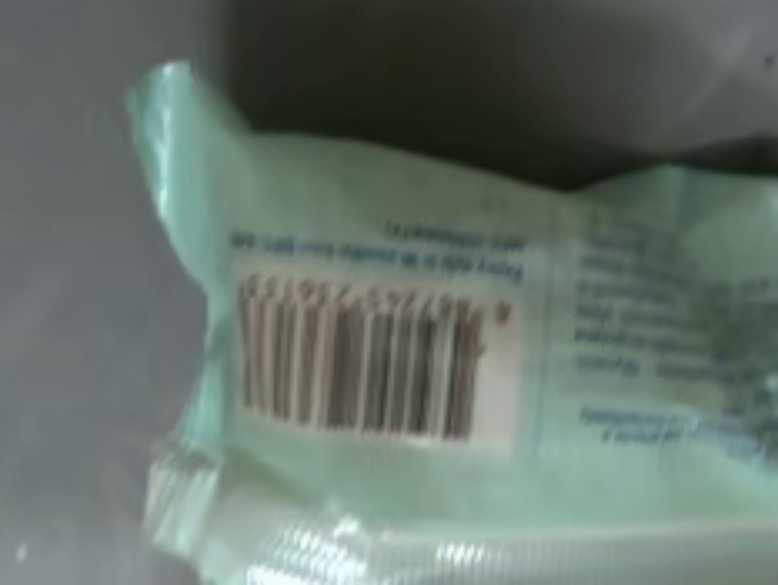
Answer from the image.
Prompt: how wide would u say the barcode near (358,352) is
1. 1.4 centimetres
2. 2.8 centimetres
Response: 1

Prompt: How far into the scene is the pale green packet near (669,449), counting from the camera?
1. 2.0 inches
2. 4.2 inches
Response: 2

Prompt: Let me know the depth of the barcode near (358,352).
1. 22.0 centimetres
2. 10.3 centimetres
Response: 2

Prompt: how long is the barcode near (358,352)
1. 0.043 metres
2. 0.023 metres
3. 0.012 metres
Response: 2

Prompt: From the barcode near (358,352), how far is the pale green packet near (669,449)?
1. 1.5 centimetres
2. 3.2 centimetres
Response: 2

